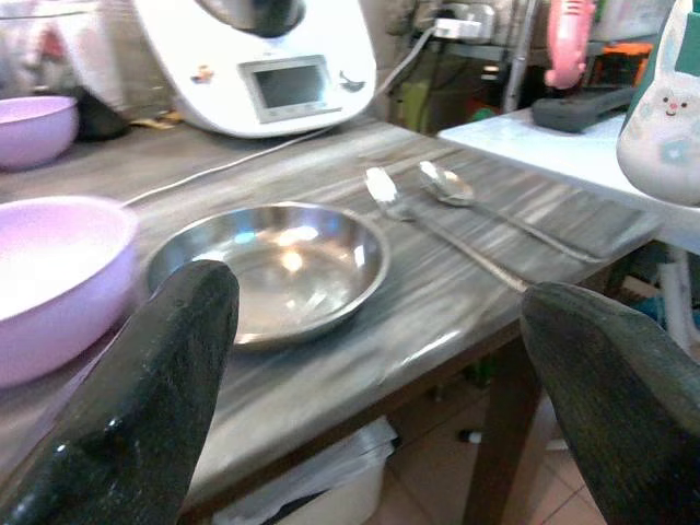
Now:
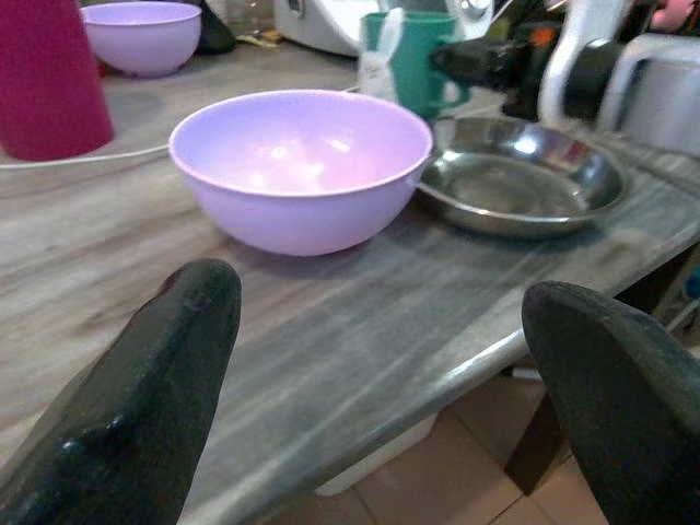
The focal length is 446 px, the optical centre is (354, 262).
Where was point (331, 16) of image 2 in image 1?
[197, 103]
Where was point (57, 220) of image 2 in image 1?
out of view
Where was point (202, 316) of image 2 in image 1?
on the gripper
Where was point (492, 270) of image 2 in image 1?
hidden
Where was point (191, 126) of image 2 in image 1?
out of view
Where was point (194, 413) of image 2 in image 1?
on the gripper
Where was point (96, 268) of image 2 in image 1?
out of view
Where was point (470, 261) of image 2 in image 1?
hidden
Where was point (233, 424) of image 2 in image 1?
out of view
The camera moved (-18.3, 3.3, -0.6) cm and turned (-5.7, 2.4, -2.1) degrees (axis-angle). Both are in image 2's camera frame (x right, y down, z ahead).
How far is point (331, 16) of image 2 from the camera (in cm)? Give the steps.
In image 1: (197, 103)
Lens distortion: small
With the camera's turn undone = (197, 103) rotated by (5.7, -2.4, 2.1) degrees = (176, 41)
Disparity in x = 176 − 331 = -155 px
Pixels from centre = 176 − 354 = -178 px
Depth = (focal length × move right − pixels from centre × move ahead) / disparity = (446 × (-18.3) − (-178) × (-0.6)) / (-155) = (-8161.8 − 106.8) / (-155) = -8268.6 / (-155) = 53.3 cm
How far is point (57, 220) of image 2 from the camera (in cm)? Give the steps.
In image 1: out of view, so can't triangulate
Depth ≈ 27.9 cm
